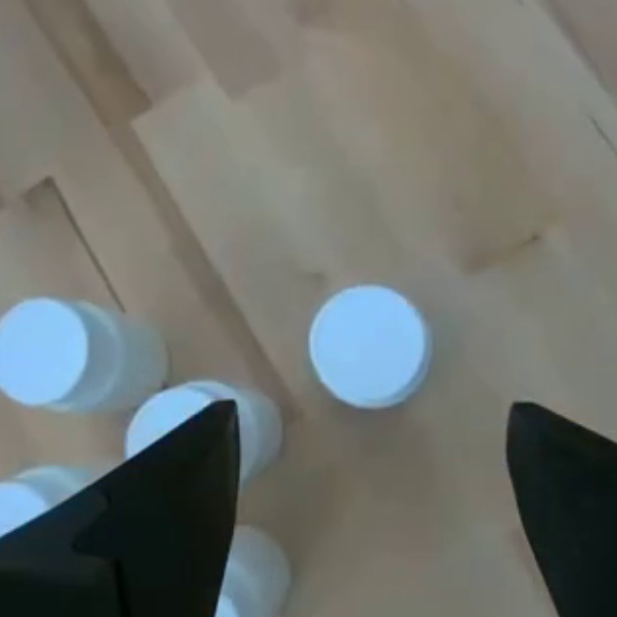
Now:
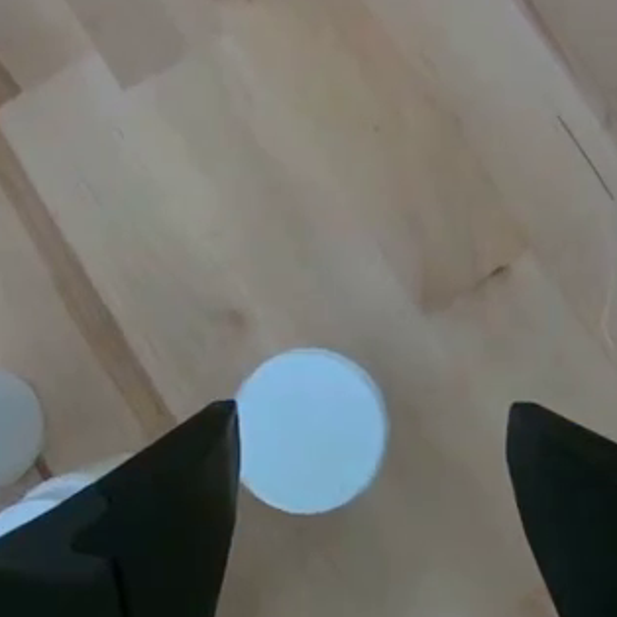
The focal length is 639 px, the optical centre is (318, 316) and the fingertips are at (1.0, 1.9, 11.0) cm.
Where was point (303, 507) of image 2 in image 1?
[364, 397]
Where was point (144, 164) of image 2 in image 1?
[245, 159]
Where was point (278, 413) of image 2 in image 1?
[345, 330]
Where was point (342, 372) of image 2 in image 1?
[395, 303]
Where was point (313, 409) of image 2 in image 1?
[370, 327]
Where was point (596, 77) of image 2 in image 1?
out of view
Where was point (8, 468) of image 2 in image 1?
[144, 385]
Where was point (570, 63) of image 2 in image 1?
[597, 67]
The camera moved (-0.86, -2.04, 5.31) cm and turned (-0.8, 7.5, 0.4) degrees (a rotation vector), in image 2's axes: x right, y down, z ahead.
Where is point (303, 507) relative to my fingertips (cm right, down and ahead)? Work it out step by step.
Same point in image 1: (364, 397)
Lens distortion: small
Without the rotation = (364, 397) rotated by (0.8, -7.5, -0.4) degrees = (281, 388)
Disparity in y = 388 - 507 = -119 px
Pixels from centre = 388 - 316 = 72 px
Depth = (focal length × move down - pixels from centre × move ahead) / disparity = (639 × (-2.04) - 72 × 5.31) / (-119) = (-1303.56 - 382.32) / (-119) = -1685.88 / (-119) = 14.2 cm
Right of the camera = (x - centre x) × depth / focal length = (303 - 318) × 14.2 / 639 = -0.3 cm
Down from the camera = (y - centre y) × depth / focal length = (507 - 316) × 14.2 / 639 = 4.2 cm
From the fingertips = (right, down, depth) - fingertips = (-0.3, 4.2, 14.2) - (1.0, 1.9, 11.0) = (-1.3, 2.3, 3.2) cm
If I closed now, would that point be between the fingertips? no
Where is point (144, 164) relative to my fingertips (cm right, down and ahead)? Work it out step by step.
Same point in image 1: (245, 159)
Lens distortion: small
Without the rotation = (245, 159) rotated by (0.8, -7.5, -0.4) degrees = (157, 146)
Disparity in y = 146 - 164 = -18 px
Pixels from centre = 146 - 316 = -170 px
Depth = (focal length × move down - pixels from centre × move ahead) / disparity = (639 × (-2.04) - (-170) × 5.31) / (-18) = (-1303.56 - (-902.7)) / (-18) = -400.86 / (-18) = 22.3 cm
Right of the camera = (x - centre x) × depth / focal length = (144 - 318) × 22.3 / 639 = -6.1 cm
Down from the camera = (y - centre y) × depth / focal length = (164 - 316) × 22.3 / 639 = -5.3 cm
From the fingertips = (right, down, depth) - fingertips = (-6.1, -5.3, 22.3) - (1.0, 1.9, 11.0) = (-7.1, -7.2, 11.3) cm
If I closed now, would that point be between the fingertips? no
